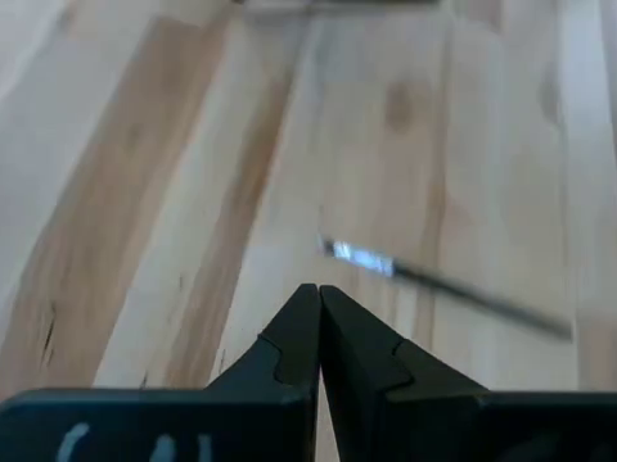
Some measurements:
**Which of these is closer to the viewer: the point at 118,435 or the point at 296,252?**
the point at 118,435

**Which of these is closer to the viewer: the point at 122,148 or the point at 426,37?**
the point at 122,148

**Which of these is closer to the viewer: the point at 232,354 or the point at 220,171?**
the point at 232,354

**i need the depth for the point at 12,96**
approximately 0.191 meters

**how far is the point at 232,354 from the point at 12,96 in real life**
approximately 0.162 meters

